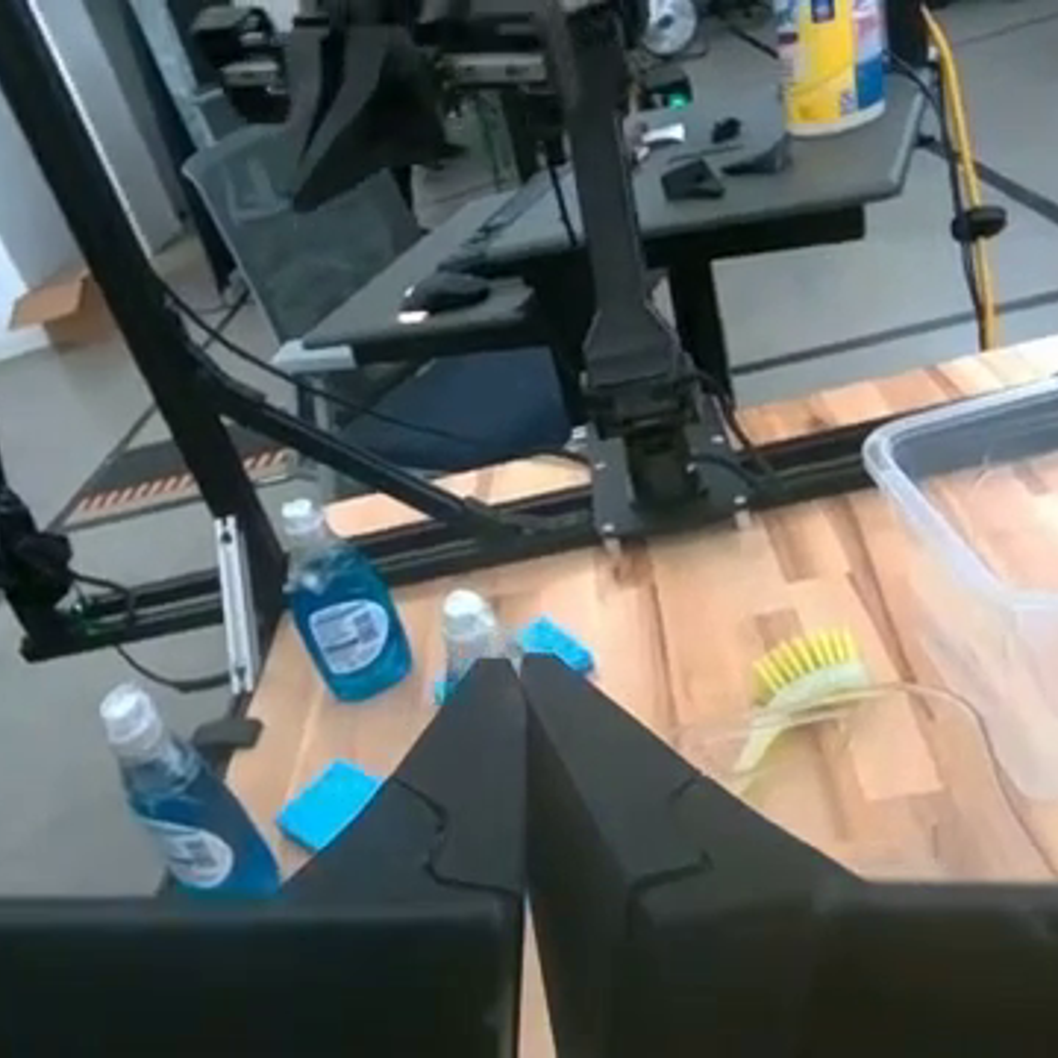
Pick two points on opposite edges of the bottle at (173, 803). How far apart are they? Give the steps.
Actual span ≈ 4.7 cm
Opposite edges: (145, 822), (217, 776)
Span in the image = √((217 - 145)² + (822 - 776)²) = 85 px
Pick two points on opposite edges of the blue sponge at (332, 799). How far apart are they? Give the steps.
Actual span ≈ 6.3 cm
Opposite edges: (293, 839), (362, 770)
Span in the image = √((362 - 293)² + (839 - 770)²) = 98 px
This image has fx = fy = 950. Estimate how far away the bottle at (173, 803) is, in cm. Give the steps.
Distance = focal length · actual span / span in the image = 950 · 4.7 / 85 = 52.5 cm
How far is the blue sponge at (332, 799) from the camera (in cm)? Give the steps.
Distance = focal length · actual span / span in the image = 950 · 6.3 / 98 = 61.1 cm
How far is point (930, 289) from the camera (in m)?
2.88
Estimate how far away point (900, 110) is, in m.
1.08
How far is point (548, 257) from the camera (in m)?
1.13
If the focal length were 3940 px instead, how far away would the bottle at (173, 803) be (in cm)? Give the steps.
Distance = focal length · actual span / span in the image = 3940 · 4.7 / 85 = 217.9 cm
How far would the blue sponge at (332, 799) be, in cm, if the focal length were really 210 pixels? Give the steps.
Distance = focal length · actual span / span in the image = 210 · 6.3 / 98 = 13.5 cm
